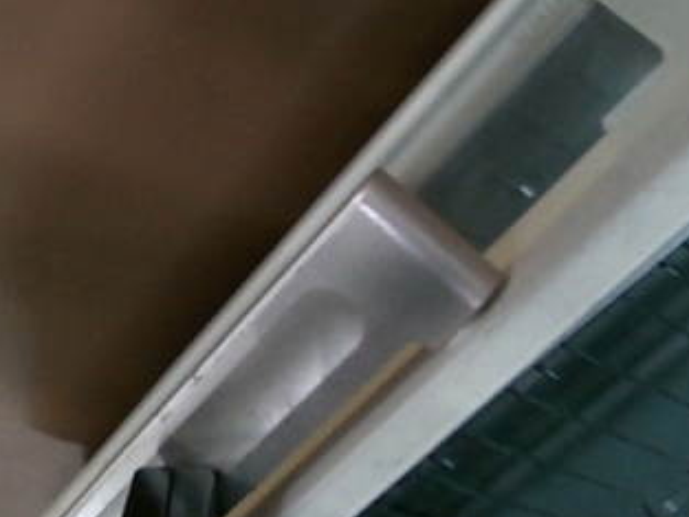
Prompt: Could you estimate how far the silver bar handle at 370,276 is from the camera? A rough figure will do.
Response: 18 cm.

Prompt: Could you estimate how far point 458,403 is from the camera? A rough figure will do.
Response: 17 cm.

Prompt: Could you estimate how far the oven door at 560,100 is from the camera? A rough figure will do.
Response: 27 cm.

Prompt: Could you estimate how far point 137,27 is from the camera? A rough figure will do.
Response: 26 cm.

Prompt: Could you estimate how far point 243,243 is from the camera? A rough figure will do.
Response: 34 cm.

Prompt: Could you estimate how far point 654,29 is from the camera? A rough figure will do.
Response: 23 cm.

